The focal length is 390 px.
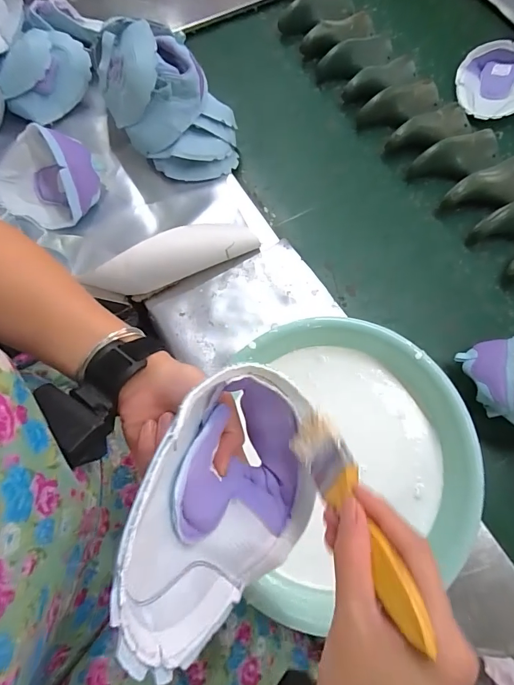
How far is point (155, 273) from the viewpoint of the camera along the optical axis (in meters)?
0.578

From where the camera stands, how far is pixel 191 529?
0.268 meters

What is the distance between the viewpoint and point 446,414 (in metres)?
0.449

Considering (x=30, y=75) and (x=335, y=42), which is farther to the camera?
(x=335, y=42)

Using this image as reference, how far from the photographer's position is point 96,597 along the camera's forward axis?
0.386 metres

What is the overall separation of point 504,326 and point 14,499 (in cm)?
66.0

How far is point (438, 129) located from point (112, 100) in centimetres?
59.0

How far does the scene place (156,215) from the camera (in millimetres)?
675

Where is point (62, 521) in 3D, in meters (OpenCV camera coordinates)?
(-0.116, 0.105, 0.266)

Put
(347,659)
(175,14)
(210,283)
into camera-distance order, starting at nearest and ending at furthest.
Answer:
(347,659)
(210,283)
(175,14)

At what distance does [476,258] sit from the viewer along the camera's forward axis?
63.6cm

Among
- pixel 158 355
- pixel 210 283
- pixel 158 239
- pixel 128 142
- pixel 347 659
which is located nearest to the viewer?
pixel 347 659

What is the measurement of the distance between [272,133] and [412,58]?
1.214ft

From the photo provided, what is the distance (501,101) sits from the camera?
708mm

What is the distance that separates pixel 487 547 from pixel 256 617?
0.966 ft

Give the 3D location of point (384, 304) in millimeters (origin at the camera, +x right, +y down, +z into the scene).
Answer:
(214, -69, 628)

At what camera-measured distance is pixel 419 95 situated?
0.699 metres

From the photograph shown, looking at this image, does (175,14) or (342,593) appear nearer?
(342,593)

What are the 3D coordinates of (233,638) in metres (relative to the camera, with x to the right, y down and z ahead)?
(-0.019, 0.288, 0.429)

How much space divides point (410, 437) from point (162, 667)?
0.354 metres

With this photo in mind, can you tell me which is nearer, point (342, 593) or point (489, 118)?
point (342, 593)

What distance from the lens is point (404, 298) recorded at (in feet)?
2.059

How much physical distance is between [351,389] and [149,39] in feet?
1.954
